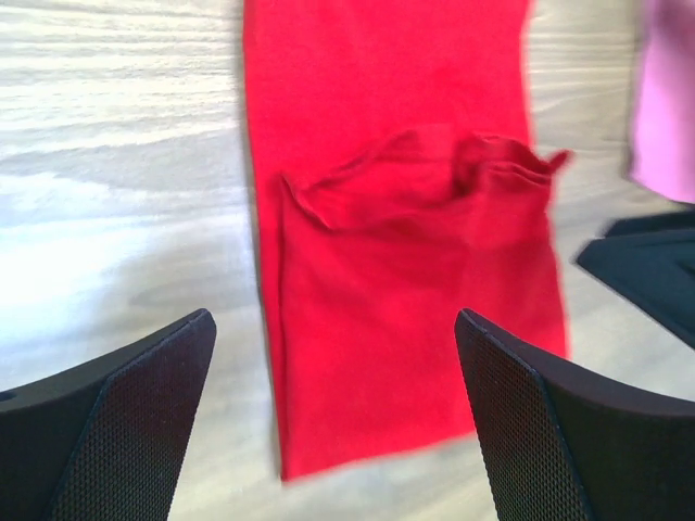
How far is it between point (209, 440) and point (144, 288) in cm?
8.9

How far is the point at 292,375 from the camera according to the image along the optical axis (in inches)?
9.22

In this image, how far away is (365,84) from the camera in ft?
0.878

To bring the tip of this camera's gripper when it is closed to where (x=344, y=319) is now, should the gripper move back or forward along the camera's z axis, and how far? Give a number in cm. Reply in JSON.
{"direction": "forward", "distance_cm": 9.0}

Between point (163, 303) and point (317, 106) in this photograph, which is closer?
point (163, 303)

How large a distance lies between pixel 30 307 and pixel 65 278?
0.019 metres

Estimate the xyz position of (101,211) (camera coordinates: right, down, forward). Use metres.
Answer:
(-0.124, -0.027, 0.211)

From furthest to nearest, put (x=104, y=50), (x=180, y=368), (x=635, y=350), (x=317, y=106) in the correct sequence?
(x=635, y=350)
(x=317, y=106)
(x=104, y=50)
(x=180, y=368)

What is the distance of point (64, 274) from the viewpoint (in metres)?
0.204

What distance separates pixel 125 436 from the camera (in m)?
0.092

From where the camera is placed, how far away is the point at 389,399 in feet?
0.814

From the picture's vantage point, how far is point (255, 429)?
0.788 ft

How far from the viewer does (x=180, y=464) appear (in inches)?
4.75

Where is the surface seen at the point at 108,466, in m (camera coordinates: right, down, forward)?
(-0.049, 0.041, 0.085)

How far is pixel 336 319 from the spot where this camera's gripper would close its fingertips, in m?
0.091

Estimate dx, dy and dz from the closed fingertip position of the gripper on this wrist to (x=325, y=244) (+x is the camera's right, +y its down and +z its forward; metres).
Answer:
(-0.008, -0.030, 0.088)

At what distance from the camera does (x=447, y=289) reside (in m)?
0.267

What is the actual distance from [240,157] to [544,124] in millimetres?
244

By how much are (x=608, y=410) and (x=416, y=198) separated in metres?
0.203

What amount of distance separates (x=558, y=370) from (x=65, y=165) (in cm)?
22.8

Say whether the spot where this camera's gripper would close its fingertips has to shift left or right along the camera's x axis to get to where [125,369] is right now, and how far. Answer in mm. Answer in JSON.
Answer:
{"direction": "left", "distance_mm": 43}

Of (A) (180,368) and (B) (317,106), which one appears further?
(B) (317,106)

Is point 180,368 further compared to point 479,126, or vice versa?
point 479,126

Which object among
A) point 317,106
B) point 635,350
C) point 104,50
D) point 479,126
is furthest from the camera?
point 635,350

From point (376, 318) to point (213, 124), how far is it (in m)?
0.142

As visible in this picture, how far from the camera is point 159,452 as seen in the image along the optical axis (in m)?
0.107

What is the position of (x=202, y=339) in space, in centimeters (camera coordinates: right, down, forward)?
(-4.8, 2.4, 13.8)
